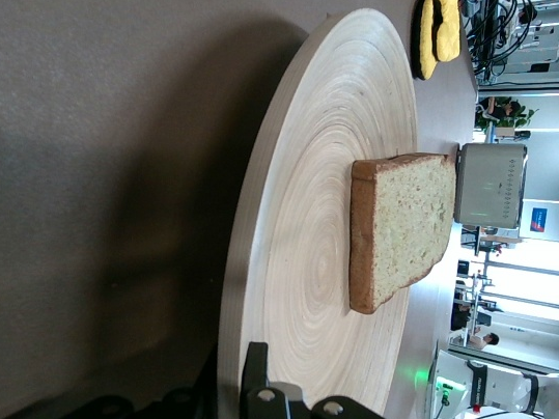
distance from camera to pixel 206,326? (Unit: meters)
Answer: ~0.179 m
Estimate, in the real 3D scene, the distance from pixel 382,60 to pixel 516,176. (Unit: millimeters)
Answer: ~1070 mm
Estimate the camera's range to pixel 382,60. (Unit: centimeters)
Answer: ~24.9 cm
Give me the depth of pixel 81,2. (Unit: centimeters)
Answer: ~10.9 cm
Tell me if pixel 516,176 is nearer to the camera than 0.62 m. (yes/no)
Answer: no
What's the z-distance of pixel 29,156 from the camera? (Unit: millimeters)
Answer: ~100 mm
